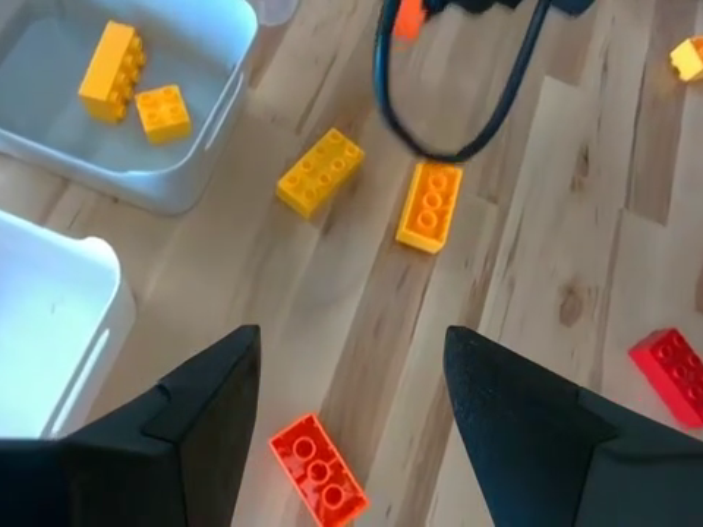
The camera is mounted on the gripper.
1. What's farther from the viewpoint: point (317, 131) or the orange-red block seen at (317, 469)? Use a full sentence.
Comparing point (317, 131) with the orange-red block seen at (317, 469), the object at greater depth is point (317, 131).
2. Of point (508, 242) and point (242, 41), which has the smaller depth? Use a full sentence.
Checking point (508, 242) against point (242, 41), the one with less depth is point (242, 41).
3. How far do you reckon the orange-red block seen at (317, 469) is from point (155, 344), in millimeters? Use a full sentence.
The vector from the orange-red block seen at (317, 469) to point (155, 344) has a length of 129 mm.
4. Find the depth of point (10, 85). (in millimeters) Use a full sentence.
Measured from the camera, point (10, 85) is 329 mm away.
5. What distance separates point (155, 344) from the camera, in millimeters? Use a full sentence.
The estimated depth of point (155, 344) from the camera is 300 mm.
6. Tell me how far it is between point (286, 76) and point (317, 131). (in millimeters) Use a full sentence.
The vector from point (286, 76) to point (317, 131) has a length of 54 mm.
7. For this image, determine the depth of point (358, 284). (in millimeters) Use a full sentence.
The camera sees point (358, 284) at a depth of 340 mm.
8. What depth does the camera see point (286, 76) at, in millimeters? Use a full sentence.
The camera's distance to point (286, 76) comes out to 381 mm.
